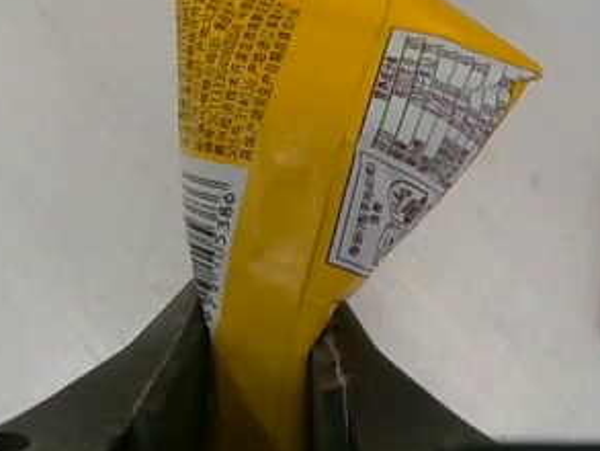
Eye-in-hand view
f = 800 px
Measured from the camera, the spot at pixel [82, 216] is 27.5 cm away.
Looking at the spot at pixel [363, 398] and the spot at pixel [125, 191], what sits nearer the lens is the spot at pixel [363, 398].
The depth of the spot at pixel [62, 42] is 27.5 cm.
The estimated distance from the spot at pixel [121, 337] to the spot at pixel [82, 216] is 4.3 cm.
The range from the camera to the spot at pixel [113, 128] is 27.5 cm.
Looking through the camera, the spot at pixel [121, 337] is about 27.4 cm away.
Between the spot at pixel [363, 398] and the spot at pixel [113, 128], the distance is 20.5 cm.
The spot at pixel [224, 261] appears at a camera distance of 12.1 cm.
